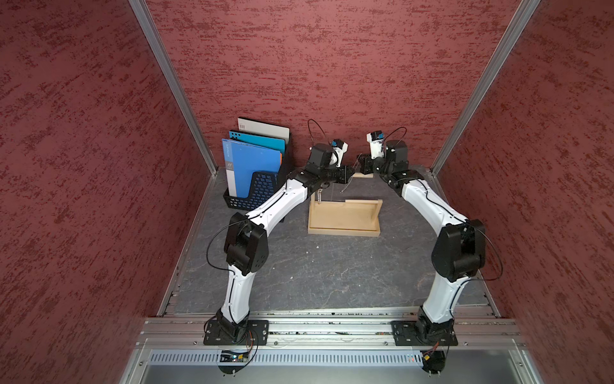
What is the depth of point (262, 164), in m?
0.88
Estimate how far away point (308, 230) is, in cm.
96.8
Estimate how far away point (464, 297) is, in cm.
83.5
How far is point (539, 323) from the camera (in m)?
0.69
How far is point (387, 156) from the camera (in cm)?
72.0
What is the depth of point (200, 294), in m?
0.83
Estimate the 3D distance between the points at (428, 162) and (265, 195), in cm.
88.1
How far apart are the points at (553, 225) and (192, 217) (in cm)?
131.4
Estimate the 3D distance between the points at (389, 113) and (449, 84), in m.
0.24
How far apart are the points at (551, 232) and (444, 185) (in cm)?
56.2
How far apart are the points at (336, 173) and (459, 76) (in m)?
0.63
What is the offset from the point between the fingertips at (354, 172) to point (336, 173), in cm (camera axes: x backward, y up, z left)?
9.2, -1.2, 7.5
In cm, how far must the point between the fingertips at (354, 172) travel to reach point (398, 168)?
18.3
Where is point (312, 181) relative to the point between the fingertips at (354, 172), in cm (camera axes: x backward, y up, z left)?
20.7, -4.4, 15.3
